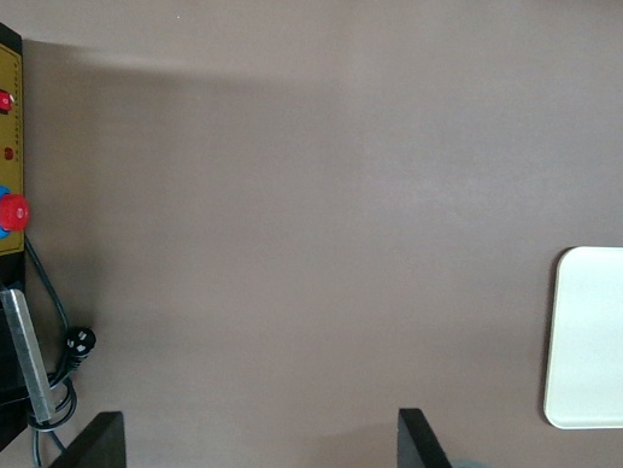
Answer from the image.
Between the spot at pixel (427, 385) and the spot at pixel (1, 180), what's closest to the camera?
spot at pixel (1, 180)
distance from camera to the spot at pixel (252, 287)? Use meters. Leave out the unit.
0.594
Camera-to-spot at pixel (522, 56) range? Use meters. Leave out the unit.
0.602
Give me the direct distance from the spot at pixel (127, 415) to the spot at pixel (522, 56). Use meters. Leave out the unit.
0.685
